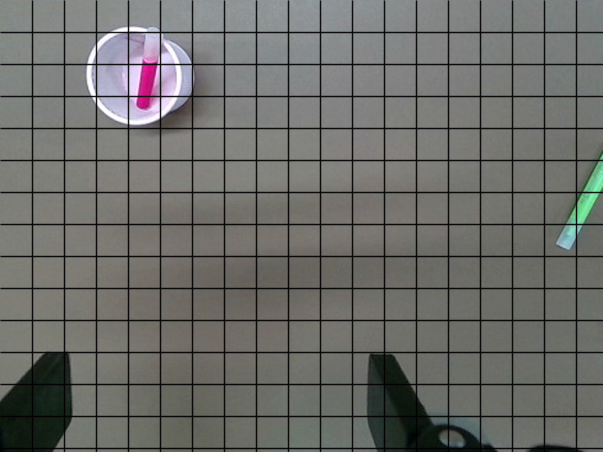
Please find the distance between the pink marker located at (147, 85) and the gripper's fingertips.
39.3cm
